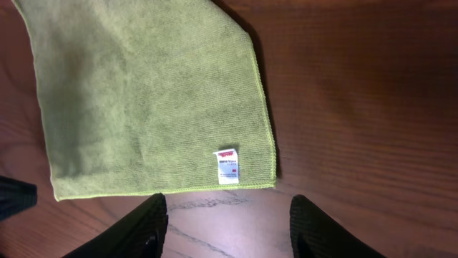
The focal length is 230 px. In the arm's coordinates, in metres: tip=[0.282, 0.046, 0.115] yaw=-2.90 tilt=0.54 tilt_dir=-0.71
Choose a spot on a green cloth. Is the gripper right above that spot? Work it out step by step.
Green cloth: pixel (152, 99)
Spot straight below the gripper: (272, 166)
Offset right in the image ~ -0.133 m
Offset up in the image ~ 0.066 m
Image right, in the arm's axes = (cos(yaw), sin(yaw)) = (cos(-2.90), sin(-2.90)) = (-0.971, -0.239)
Image up, in the arm's axes = (-sin(yaw), cos(yaw)) = (0.239, -0.971)
Move = offset right * image right + offset up * image up = -0.133 * (-0.971, -0.239) + 0.066 * (0.239, -0.971) = (0.145, -0.032) m
New position = tip + move = (0.282, 0.046) + (0.145, -0.032) = (0.427, 0.014) m
Distance to move = sqrt(0.145**2 + (-0.032)**2) = 0.148 m
Lined up (within 0.02 m)? 0.148 >= 0.02, so no
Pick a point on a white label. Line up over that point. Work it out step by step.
White label: pixel (226, 156)
Spot straight below the gripper: (272, 166)
Offset right in the image ~ -0.046 m
Offset up in the image ~ 0.007 m
Image right, in the arm's axes = (cos(yaw), sin(yaw)) = (cos(-2.90), sin(-2.90)) = (-0.971, -0.239)
Image up, in the arm's axes = (-sin(yaw), cos(yaw)) = (0.239, -0.971)
Move = offset right * image right + offset up * image up = -0.046 * (-0.971, -0.239) + 0.007 * (0.239, -0.971) = (0.046, 0.004) m
New position = tip + move = (0.282, 0.046) + (0.046, 0.004) = (0.328, 0.050) m
Distance to move = sqrt(0.046**2 + 0.004**2) = 0.046 m
Lined up already (within 0.02 m)? 0.046 >= 0.02, so no
